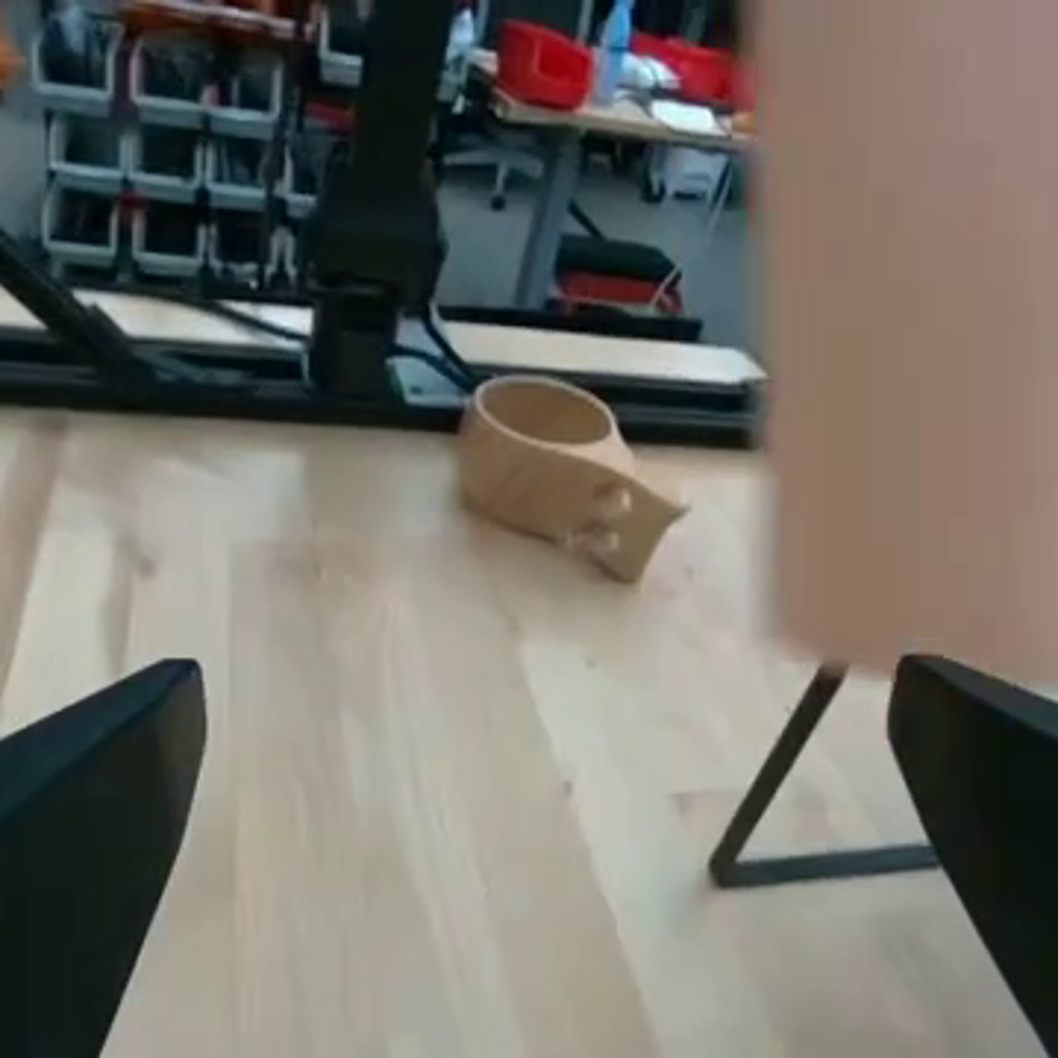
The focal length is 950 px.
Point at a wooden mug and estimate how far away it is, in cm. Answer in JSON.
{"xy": [556, 486], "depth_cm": 53.4}
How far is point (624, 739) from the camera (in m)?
0.441
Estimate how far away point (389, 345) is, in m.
0.617
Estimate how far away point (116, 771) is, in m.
0.084
